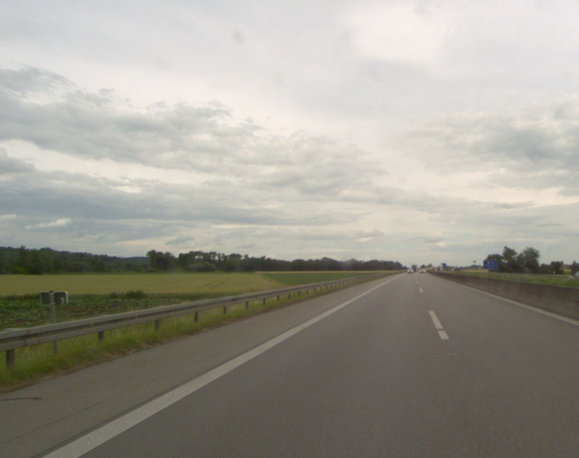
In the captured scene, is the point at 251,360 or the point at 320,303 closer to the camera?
the point at 251,360

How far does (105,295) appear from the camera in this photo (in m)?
58.6

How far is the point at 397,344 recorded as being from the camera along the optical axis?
8.61m

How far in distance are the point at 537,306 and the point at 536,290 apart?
98 centimetres

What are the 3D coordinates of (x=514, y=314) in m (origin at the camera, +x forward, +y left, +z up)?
(12.60, -7.55, -2.81)

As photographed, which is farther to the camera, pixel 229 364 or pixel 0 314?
pixel 0 314

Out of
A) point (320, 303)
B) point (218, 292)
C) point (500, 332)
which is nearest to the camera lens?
point (500, 332)

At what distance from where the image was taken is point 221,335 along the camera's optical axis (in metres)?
11.8

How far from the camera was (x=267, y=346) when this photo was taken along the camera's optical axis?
957 cm

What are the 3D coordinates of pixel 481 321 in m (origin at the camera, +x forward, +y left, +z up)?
(11.13, -5.58, -2.68)

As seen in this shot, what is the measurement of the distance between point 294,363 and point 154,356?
331cm

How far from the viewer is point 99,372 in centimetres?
834

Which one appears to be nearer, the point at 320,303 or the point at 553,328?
the point at 553,328

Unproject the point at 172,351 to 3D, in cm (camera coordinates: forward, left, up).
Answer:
(1000, 242, -273)

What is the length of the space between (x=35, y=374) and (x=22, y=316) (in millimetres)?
31948

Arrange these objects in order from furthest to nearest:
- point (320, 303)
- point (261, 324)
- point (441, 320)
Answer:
point (320, 303) → point (261, 324) → point (441, 320)

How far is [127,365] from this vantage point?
8773 mm

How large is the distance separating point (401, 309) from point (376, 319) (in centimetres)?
291

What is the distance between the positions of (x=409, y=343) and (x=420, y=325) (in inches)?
102

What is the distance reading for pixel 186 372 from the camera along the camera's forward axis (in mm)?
7650

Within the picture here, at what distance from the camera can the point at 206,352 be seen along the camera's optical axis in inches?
373

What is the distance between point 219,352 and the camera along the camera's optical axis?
30.4 ft

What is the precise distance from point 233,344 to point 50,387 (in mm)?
3642
